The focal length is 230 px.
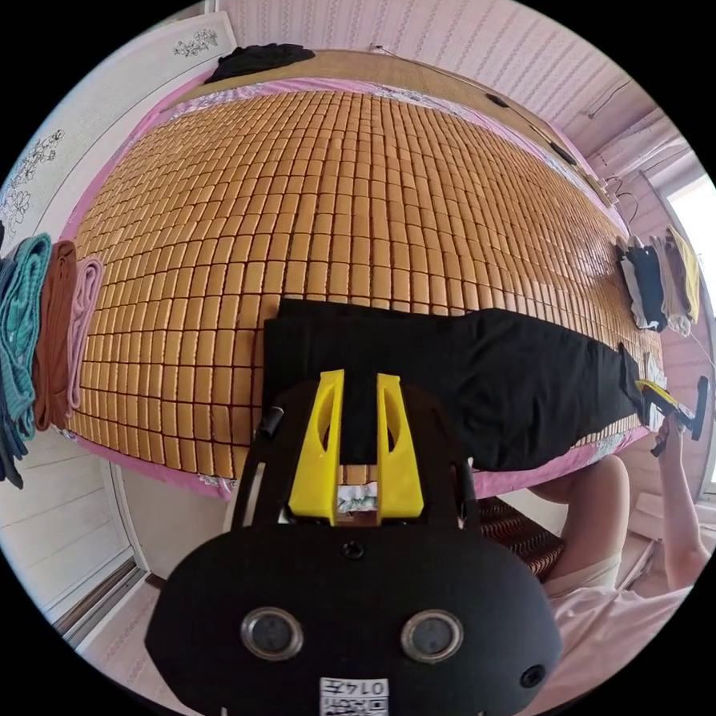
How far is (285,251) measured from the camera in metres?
0.285

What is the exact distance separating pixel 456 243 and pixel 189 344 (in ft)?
1.418

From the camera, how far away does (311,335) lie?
25.3 cm

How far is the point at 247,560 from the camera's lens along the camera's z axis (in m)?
0.038

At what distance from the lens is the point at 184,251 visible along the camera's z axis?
26.7 centimetres

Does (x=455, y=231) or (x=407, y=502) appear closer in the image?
(x=407, y=502)

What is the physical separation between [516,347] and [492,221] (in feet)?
0.909

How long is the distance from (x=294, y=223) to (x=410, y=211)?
0.192 meters

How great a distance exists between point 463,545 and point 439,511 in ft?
0.046

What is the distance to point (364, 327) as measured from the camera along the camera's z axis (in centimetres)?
26.3

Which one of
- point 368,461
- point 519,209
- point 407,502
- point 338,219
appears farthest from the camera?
point 519,209

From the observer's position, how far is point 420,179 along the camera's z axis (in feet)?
1.168

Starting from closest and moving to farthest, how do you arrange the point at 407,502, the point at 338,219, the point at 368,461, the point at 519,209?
the point at 407,502 < the point at 368,461 < the point at 338,219 < the point at 519,209

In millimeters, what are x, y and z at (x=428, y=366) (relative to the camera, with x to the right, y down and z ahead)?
(86, 10, 265)

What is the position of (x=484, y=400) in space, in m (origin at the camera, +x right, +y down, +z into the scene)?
(0.170, 0.055, 0.273)

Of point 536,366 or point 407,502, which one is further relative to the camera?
point 536,366

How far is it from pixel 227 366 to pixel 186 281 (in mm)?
148

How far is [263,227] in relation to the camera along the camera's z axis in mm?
287

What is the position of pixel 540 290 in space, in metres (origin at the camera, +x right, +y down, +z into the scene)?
(0.362, -0.141, 0.353)

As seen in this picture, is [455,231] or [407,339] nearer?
[407,339]

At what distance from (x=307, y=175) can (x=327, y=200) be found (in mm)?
80

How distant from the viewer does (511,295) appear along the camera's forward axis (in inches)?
13.10

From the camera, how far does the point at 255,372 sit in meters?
0.257
